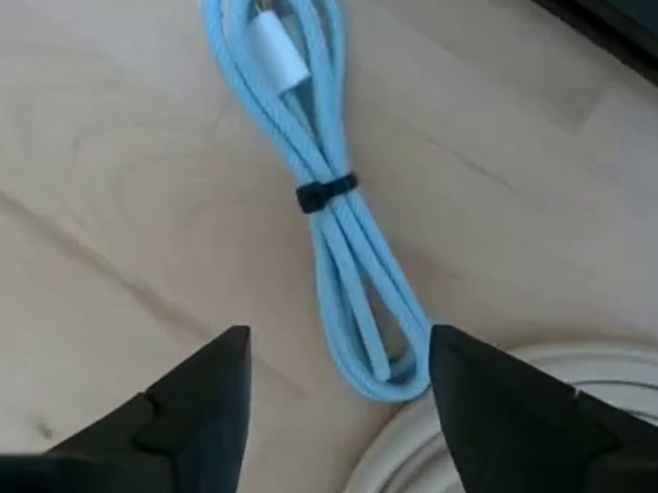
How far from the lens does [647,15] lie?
0.109m

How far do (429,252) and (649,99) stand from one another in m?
0.060

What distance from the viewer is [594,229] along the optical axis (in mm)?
132

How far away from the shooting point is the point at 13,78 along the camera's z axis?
135 millimetres

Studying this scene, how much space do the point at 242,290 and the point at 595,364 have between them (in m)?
0.095

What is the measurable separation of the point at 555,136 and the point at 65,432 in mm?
165

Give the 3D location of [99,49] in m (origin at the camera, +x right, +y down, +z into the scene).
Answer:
(-0.060, -0.051, 0.132)

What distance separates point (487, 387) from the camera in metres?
0.082

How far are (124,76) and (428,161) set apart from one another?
0.081 meters

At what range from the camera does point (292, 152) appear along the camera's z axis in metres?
0.115

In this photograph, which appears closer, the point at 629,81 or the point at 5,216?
the point at 629,81

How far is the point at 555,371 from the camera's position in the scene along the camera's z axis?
139mm

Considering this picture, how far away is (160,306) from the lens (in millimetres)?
147

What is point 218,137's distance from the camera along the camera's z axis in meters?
0.134

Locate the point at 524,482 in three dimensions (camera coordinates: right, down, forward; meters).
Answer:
(0.027, 0.032, 0.073)

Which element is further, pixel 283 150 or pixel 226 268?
pixel 226 268

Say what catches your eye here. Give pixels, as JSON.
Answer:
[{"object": "thin blue folded cable", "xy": [316, 182]}]
